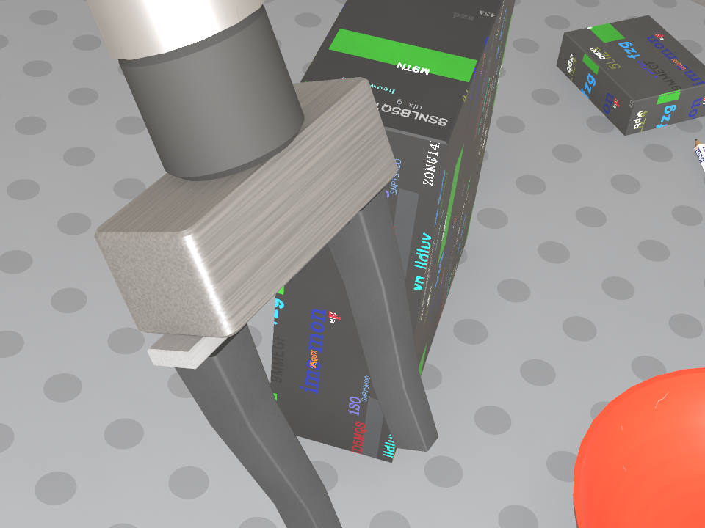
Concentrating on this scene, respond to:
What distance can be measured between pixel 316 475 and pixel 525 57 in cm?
50.7

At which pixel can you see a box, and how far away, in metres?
(634, 73), 0.781 metres

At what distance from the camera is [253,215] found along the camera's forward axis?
1.133 feet

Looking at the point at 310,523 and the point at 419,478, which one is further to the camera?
the point at 419,478

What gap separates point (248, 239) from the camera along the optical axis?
1.127 ft

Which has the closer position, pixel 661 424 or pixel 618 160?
pixel 661 424

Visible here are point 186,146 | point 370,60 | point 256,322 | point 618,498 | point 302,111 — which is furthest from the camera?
point 256,322

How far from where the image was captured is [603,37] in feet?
2.653

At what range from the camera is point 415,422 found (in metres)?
0.436

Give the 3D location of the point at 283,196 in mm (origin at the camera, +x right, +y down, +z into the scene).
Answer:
(-20, -19, 355)

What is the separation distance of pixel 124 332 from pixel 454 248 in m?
0.172

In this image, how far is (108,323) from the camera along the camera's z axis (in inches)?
24.63

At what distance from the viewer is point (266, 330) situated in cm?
63.1

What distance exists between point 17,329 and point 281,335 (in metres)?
0.158

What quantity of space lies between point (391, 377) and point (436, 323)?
0.201m

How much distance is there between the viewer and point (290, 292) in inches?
20.44

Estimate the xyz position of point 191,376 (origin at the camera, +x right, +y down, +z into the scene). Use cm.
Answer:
(-4.7, 3.3, 36.0)

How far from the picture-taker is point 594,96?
797 millimetres
